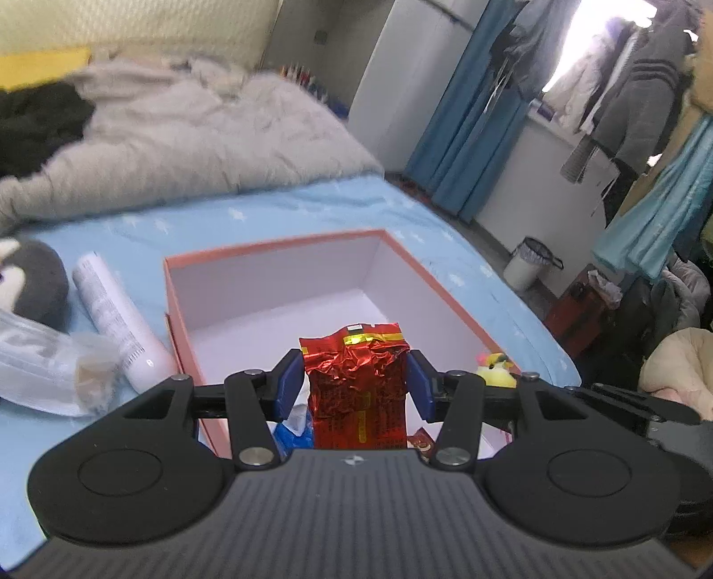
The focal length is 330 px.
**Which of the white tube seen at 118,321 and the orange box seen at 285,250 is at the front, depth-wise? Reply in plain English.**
The white tube, by the look of it.

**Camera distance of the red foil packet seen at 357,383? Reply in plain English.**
The red foil packet seen at 357,383 sits about 13.9 cm away.

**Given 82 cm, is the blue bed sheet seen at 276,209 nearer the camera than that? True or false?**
true

